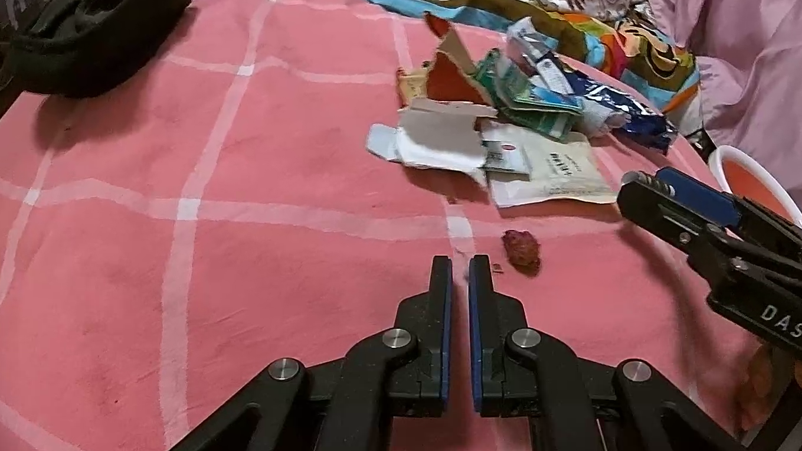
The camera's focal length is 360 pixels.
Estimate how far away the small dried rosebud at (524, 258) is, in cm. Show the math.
True size ≈ 2.0 cm
Opposite edges: (517, 231), (530, 276)
Size in the image = √((530 − 517)² + (276 − 231)²) = 47 px
Distance from the camera = focal length × true size ÷ size in the image = 360 × 2.0 ÷ 47 = 15.3 cm
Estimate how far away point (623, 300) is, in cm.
14.2
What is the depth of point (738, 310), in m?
0.091
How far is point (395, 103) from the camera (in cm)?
19.4
